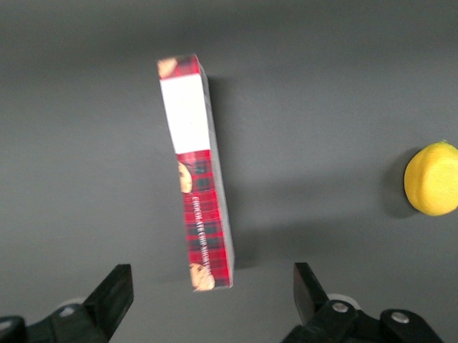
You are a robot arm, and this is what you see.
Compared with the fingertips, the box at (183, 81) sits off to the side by 3.5 cm to the left.
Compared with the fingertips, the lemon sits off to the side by 24.0 cm to the right.
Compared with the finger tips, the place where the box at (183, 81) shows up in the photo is higher.
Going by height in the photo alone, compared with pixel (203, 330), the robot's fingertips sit higher.
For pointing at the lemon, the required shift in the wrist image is up.
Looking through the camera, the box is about 28.0 cm away.
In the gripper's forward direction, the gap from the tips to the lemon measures 15.4 cm.
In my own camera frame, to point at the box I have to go up.
